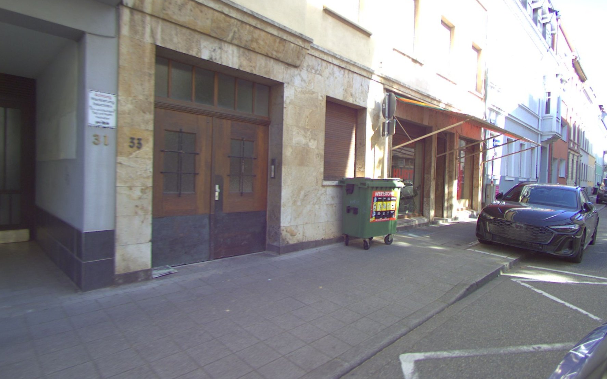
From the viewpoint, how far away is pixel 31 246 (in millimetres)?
6281

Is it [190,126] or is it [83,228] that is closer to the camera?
[83,228]

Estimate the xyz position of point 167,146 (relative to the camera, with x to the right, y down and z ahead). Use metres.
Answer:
(-1.95, -0.60, 4.88)

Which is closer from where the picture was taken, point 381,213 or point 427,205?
point 381,213

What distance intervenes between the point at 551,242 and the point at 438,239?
2.10m

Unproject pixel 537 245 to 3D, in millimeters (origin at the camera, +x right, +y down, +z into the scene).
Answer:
(4411, 1025, 6376)

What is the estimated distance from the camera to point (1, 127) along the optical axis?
6126mm

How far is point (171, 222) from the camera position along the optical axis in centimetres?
490

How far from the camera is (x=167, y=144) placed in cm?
487

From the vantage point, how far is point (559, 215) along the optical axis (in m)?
6.35

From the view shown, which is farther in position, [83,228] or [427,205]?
[427,205]

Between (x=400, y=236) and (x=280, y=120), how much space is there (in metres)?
3.95

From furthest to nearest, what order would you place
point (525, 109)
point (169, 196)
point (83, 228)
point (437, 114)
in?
1. point (525, 109)
2. point (437, 114)
3. point (169, 196)
4. point (83, 228)

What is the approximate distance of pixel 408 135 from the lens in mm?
9408

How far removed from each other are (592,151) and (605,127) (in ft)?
60.5

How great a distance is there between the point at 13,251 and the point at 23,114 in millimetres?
2388

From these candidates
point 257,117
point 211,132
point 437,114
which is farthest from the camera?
point 437,114

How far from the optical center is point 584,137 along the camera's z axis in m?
34.6

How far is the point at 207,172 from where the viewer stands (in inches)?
209

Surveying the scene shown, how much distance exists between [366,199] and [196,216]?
3041mm

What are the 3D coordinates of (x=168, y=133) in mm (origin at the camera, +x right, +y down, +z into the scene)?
(-1906, -764, 4819)

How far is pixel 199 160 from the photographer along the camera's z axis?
5.22 meters

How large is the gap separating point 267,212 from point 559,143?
2561 centimetres
